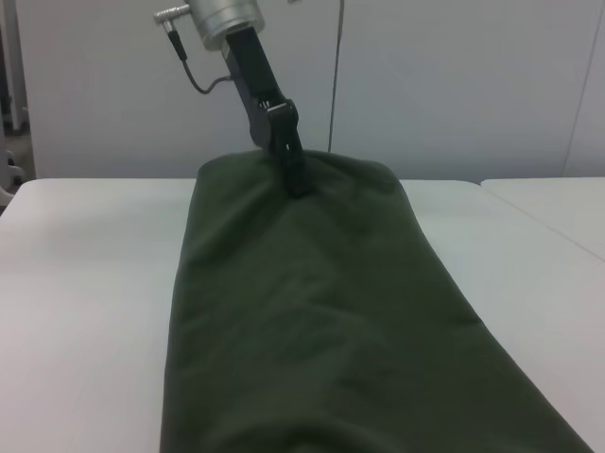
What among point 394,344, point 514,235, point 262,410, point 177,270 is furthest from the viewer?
point 514,235

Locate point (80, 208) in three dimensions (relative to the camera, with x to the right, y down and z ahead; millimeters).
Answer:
(-246, -21, 623)

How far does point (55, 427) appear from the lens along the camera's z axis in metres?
0.320

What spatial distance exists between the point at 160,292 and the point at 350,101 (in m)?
0.458

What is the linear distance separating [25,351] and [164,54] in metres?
0.477

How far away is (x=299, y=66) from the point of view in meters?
0.786

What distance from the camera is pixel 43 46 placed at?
71.4cm

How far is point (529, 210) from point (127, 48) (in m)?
0.549

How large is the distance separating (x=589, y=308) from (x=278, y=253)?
267 millimetres

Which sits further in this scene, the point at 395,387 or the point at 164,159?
the point at 164,159

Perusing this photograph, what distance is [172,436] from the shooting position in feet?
0.995

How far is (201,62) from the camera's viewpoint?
76.2cm

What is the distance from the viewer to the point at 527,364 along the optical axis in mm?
401

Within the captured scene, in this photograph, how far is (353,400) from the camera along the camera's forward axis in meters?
0.335

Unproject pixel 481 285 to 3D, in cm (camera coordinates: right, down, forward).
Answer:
(15.5, 5.2, 51.4)

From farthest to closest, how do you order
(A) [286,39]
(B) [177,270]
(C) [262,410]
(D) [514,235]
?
(A) [286,39] → (D) [514,235] → (B) [177,270] → (C) [262,410]

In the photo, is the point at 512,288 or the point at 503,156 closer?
the point at 512,288

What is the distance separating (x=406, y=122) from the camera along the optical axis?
845mm

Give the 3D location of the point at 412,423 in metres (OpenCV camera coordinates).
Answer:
(0.059, 0.111, 0.326)

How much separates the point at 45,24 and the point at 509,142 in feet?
2.183

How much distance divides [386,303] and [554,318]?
14.3cm

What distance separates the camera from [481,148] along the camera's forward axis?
2.898 ft

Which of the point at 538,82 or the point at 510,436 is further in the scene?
the point at 538,82
